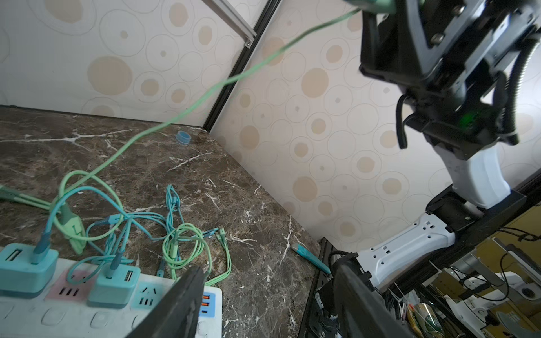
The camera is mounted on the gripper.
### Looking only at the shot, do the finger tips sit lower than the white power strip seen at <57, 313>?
No.

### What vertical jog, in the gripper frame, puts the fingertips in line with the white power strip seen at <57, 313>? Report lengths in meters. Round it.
Down 0.13 meters.

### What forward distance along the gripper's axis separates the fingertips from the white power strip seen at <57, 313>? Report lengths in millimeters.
57 millimeters.

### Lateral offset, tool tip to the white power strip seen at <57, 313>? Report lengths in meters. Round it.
Left 0.22 meters.

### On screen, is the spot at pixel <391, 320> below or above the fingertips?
Below.

